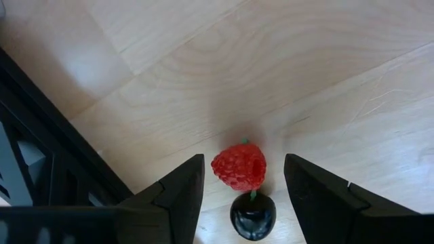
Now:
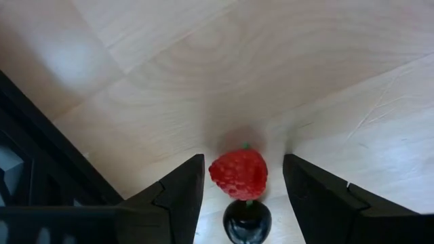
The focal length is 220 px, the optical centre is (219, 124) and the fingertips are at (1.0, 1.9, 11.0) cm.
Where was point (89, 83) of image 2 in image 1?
[102, 85]
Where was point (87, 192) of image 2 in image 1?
[100, 187]
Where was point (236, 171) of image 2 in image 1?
[236, 164]
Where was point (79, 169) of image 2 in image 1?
[94, 165]
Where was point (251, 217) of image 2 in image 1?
[256, 209]
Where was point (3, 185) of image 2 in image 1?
[28, 177]
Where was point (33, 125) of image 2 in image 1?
[53, 124]
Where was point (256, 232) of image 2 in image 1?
[261, 224]
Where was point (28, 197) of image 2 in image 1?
[49, 189]
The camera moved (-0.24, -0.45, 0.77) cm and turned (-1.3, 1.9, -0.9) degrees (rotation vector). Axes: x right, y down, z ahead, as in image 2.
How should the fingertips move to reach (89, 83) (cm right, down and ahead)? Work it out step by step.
Match in image 1: (102, 85)
Lens distortion: small
With the camera's turn undone = (102, 85) rotated by (1.3, -1.9, 0.9) degrees = (93, 77)
Disparity in y = 77 - 83 = -6 px, too small to triangulate
Depth by eye ≈ 10.3 cm
Right of the camera = (x - centre x) × depth / focal length = (89 - 219) × 10.3 / 220 = -6.1 cm
Down from the camera = (y - centre y) × depth / focal length = (83 - 124) × 10.3 / 220 = -1.9 cm
From the fingertips = (right, down, depth) - fingertips = (-6.1, -1.9, 10.3) - (1.0, 1.9, 11.0) = (-7.1, -3.8, -0.7) cm
If I closed now, would that point be between the fingertips? no
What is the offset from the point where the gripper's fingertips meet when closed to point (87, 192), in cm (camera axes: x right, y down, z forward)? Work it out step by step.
Match in image 1: (100, 187)
Lens distortion: small
With the camera's turn undone = (100, 187) rotated by (1.3, -1.9, 0.9) degrees = (90, 181)
Disparity in y = 181 - 192 = -11 px
Pixels from centre = 181 - 124 = 57 px
Depth = (focal length × move down - pixels from centre × move ahead) / disparity = (220 × (-0.45) - 57 × 0.77) / (-11) = (-99 - 43.89) / (-11) = -142.89 / (-11) = 13.0 cm
Right of the camera = (x - centre x) × depth / focal length = (87 - 219) × 13.0 / 220 = -7.8 cm
Down from the camera = (y - centre y) × depth / focal length = (192 - 124) × 13.0 / 220 = 4.0 cm
From the fingertips = (right, down, depth) - fingertips = (-7.8, 4.0, 13.0) - (1.0, 1.9, 11.0) = (-8.8, 2.1, 2.0) cm
If I closed now, would that point be between the fingertips? no
